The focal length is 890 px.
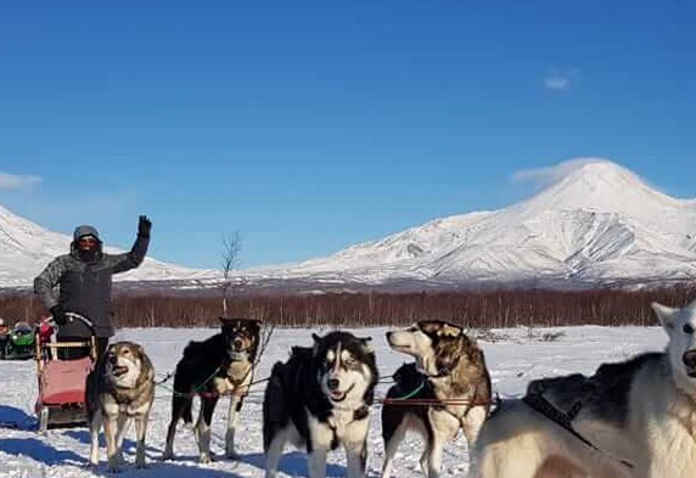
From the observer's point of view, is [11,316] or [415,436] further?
[11,316]

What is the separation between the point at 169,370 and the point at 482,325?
77.7 feet

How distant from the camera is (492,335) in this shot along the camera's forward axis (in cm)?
3399

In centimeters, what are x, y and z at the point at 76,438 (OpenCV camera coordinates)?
(-320, 236, 1065)

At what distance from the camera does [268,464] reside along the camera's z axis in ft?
21.3

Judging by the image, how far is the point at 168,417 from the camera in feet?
42.2

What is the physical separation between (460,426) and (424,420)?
268mm

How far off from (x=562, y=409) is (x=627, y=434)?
402mm

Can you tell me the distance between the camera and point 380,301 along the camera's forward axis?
5484cm

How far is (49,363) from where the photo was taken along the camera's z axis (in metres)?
10.4

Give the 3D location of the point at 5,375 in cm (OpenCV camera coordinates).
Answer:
(-737, 295, 1959)

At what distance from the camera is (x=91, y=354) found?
1042 cm

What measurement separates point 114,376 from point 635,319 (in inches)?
1705

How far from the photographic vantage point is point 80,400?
10492mm

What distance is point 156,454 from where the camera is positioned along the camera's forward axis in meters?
9.54

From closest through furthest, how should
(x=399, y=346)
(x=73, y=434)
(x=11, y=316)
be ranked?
(x=399, y=346) → (x=73, y=434) → (x=11, y=316)

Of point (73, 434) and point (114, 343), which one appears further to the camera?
point (73, 434)

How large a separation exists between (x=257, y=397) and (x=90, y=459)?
654 cm

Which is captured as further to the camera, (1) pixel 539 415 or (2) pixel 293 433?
(2) pixel 293 433

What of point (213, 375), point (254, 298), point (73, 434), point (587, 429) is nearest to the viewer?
point (587, 429)

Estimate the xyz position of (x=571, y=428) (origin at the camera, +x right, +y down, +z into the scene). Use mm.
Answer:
(1083, 922, 4234)

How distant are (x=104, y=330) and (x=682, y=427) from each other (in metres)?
7.82

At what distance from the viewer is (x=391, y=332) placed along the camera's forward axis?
6501mm
